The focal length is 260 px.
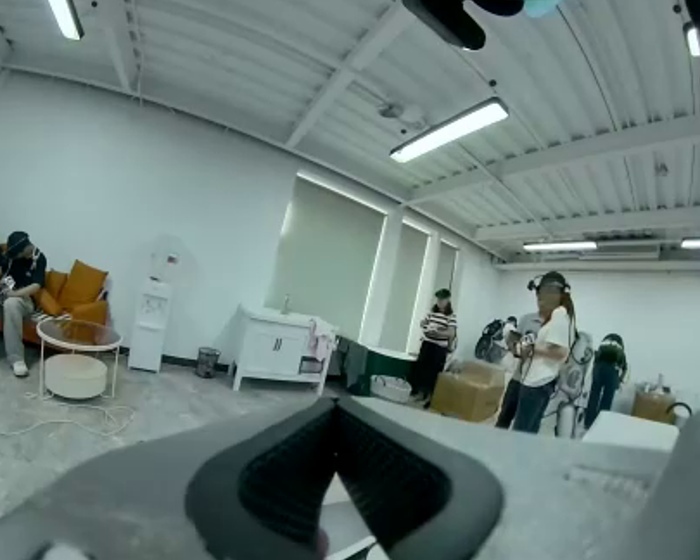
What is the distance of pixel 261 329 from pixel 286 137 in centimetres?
211.3

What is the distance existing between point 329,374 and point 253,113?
320.5cm

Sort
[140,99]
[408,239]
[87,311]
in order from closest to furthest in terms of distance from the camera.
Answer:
[87,311] → [140,99] → [408,239]

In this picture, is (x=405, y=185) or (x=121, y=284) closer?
(x=121, y=284)

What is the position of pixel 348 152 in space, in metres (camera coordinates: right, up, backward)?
(-0.004, 1.553, -2.970)

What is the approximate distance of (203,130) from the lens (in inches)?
92.18

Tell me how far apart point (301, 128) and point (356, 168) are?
990 millimetres

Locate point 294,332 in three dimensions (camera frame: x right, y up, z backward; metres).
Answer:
(-0.542, -0.528, -2.518)

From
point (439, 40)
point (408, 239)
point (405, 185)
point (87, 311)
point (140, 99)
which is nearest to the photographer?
point (439, 40)

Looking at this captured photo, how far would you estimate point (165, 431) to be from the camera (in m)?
1.30

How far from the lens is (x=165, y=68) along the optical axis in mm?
1677

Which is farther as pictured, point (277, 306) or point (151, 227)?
point (277, 306)

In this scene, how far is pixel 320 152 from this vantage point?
2859mm

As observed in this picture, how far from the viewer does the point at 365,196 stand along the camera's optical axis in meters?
3.53

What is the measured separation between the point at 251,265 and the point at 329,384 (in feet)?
5.66

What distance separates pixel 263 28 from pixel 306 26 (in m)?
0.33

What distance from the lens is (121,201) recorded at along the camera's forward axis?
1970 mm

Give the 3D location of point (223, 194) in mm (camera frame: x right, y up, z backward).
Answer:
(-1358, 925, -2529)

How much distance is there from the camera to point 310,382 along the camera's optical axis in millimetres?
2921

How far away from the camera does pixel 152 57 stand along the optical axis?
152.5cm

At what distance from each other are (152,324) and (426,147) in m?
2.89

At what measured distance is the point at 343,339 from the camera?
2926mm

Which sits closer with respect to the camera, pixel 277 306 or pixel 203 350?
pixel 203 350
